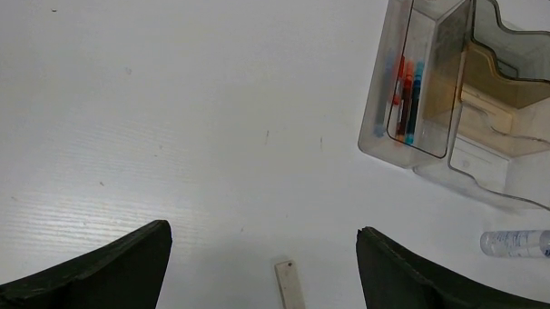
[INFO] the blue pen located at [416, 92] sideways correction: 182 millimeters to the right
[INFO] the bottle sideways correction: 282 millimeters to the right
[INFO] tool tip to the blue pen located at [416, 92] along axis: 303 millimeters
